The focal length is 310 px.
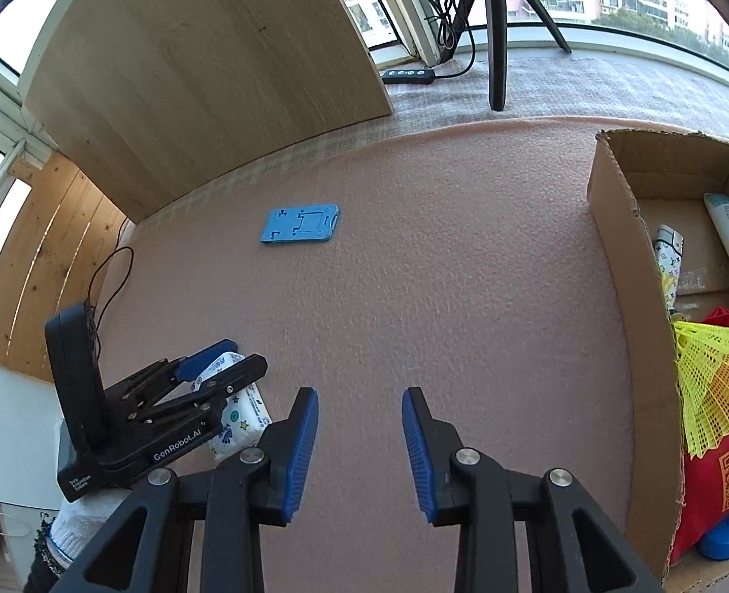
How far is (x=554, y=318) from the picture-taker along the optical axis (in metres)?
0.165

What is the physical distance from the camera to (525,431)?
0.148m

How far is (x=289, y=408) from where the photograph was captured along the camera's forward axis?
0.214m

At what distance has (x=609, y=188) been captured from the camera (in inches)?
5.14

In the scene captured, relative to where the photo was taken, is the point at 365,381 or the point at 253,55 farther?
the point at 253,55

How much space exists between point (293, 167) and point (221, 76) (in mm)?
149

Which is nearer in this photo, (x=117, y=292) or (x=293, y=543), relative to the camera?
(x=293, y=543)

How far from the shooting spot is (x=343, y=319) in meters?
0.224

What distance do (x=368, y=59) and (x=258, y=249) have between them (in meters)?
0.225

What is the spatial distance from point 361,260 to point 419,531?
0.634 feet

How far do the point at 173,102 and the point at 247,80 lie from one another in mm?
116

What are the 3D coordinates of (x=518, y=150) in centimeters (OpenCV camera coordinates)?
(12.8, -12.4, 21.9)

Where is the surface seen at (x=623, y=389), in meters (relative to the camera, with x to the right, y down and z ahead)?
(0.152, 0.051, 0.130)

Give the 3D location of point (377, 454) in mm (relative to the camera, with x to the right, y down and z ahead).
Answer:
(9, 98, 177)

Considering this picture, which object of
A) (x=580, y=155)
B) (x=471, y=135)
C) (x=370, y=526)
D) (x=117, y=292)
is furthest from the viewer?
(x=117, y=292)

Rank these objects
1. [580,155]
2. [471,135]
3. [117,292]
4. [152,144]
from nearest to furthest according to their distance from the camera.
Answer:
[580,155] < [471,135] < [152,144] < [117,292]

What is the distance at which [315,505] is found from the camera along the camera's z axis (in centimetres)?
17.7

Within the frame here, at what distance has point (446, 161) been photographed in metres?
0.243

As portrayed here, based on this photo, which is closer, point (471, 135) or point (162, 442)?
point (162, 442)

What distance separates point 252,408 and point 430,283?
0.509ft

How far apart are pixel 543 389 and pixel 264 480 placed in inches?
6.08

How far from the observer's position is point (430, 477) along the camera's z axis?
0.228ft

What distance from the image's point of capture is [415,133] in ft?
0.866
